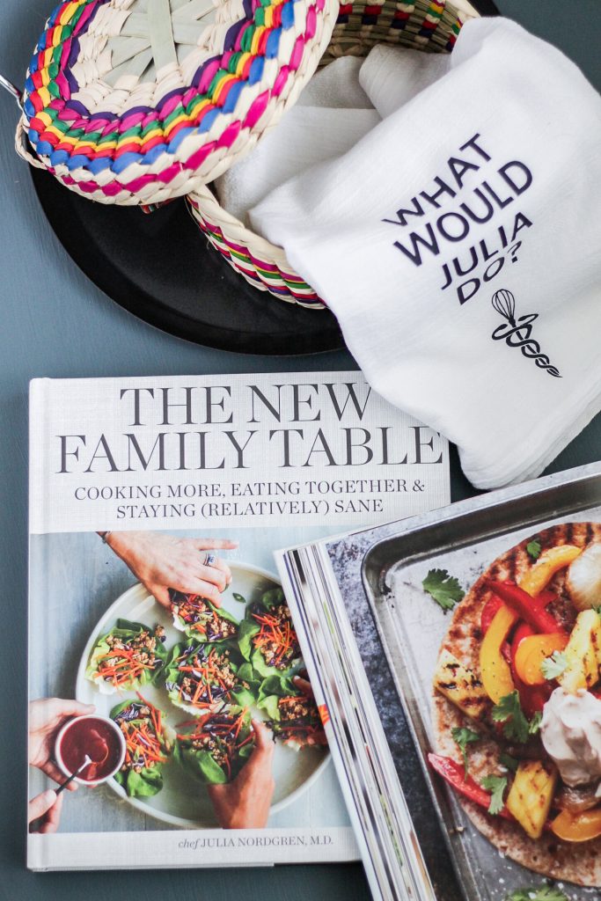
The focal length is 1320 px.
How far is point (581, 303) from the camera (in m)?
0.668
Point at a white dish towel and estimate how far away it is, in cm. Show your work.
Position in the image: (291, 153)
Endpoints: (219, 198), (372, 108)
Span in the image = √((372 − 219)² + (198 − 108)²) = 178 px
Real span ≈ 8.8 cm
Distance from the camera = focal length × real span ÷ span in the image = 1320 × 8.8 ÷ 178 = 65.3 cm
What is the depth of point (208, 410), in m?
0.702
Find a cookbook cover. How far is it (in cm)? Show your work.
Position in the image: (194, 610)
Endpoints: (140, 866), (245, 376)
Span in the image = √((245 − 140)² + (866 − 376)²) = 501 px
Real span ≈ 26.2 cm
Distance from the camera = focal length × real span ÷ span in the image = 1320 × 26.2 ÷ 501 = 69.0 cm
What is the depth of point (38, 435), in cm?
70.3
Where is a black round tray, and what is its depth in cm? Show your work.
Position in the image: (178, 275)
Endpoints: (32, 176), (337, 348)
Span in the image = √((337 − 32)² + (348 − 176)²) = 350 px
Real span ≈ 18.4 cm
Distance from the camera = focal length × real span ÷ span in the image = 1320 × 18.4 ÷ 350 = 69.4 cm
